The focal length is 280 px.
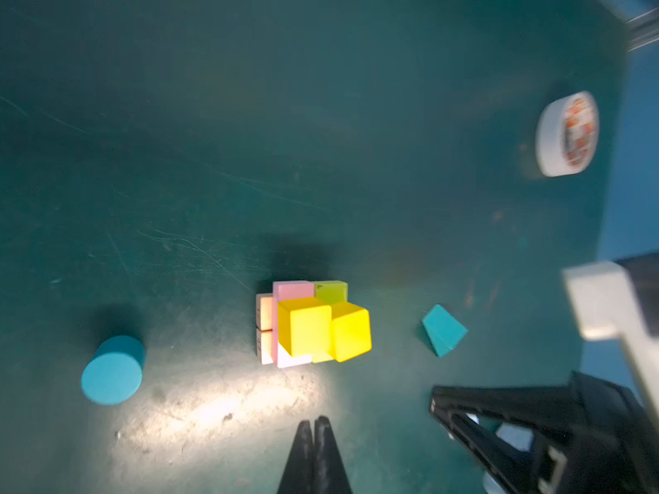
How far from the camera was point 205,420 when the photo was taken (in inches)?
8.05

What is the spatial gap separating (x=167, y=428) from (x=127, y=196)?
0.160 metres

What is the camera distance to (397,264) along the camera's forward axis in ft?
0.972

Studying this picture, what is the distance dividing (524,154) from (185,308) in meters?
0.442

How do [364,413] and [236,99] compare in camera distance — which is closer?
[236,99]

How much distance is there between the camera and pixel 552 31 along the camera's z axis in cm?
40.3

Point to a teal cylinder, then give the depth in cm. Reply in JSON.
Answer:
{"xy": [113, 369], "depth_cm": 15.0}

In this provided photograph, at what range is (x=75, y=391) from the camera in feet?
0.538

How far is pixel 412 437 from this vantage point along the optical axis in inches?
12.69

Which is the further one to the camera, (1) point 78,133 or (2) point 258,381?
(2) point 258,381

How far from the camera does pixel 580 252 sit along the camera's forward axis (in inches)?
19.69

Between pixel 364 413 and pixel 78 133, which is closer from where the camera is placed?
pixel 78 133

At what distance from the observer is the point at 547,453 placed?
5.85 inches

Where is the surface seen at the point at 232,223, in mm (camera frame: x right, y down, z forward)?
(-75, -16, 211)

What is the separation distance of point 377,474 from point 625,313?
0.938ft

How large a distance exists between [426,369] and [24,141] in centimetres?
39.0

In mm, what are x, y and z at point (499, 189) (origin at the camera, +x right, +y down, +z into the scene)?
(215, -66, 375)

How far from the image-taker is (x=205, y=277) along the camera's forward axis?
7.97 inches
